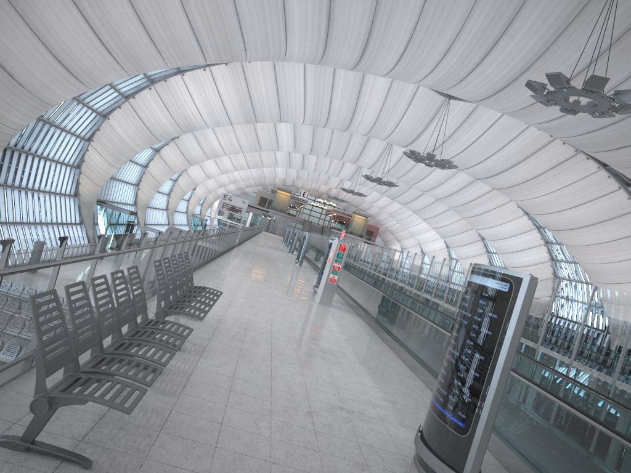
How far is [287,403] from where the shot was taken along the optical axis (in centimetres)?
547

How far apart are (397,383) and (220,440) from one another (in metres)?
4.38

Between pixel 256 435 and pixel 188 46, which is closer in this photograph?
pixel 256 435

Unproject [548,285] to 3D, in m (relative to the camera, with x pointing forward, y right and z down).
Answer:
(9.00, 3.84, 0.81)

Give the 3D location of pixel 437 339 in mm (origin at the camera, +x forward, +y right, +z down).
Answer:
(8869, 1985, 1675)

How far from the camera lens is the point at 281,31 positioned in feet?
85.3

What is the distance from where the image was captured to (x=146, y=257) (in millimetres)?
7943

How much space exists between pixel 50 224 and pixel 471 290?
3884cm

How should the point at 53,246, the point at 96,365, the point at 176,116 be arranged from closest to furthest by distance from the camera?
the point at 96,365 → the point at 53,246 → the point at 176,116

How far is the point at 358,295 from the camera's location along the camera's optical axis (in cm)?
1646

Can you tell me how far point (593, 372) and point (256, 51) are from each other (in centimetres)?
2478

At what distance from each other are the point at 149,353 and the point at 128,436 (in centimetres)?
207

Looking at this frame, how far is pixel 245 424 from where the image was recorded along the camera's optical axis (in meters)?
4.57

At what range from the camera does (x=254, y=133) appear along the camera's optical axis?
6023 centimetres

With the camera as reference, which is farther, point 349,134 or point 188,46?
point 349,134

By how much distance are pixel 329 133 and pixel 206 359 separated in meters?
54.9

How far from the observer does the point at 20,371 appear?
4180mm

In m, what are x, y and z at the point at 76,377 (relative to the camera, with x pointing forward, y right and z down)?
(3.30, -1.44, 0.85)

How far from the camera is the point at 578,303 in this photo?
8033 millimetres

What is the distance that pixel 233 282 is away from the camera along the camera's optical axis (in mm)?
13829

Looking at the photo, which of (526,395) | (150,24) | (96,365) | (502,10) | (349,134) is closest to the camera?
(96,365)

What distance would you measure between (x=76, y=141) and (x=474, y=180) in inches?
1582

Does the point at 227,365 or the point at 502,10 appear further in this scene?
the point at 502,10
